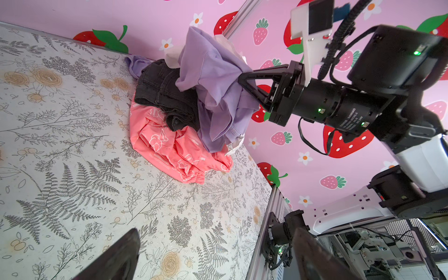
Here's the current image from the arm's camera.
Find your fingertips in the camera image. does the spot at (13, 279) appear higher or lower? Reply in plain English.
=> In the camera image, the spot at (13, 279) appears lower than the fingertips.
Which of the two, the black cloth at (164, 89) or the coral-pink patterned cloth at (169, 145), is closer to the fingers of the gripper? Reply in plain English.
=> I'd say the coral-pink patterned cloth.
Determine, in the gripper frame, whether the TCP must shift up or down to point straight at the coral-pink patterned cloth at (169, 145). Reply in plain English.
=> Move the gripper down.
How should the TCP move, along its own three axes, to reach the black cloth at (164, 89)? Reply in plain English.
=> It's 12.8 cm to the left, 3.1 cm up and 34.9 cm forward.
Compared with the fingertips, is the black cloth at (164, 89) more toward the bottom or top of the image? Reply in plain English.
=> The black cloth at (164, 89) is closer to the top edge than the fingertips.
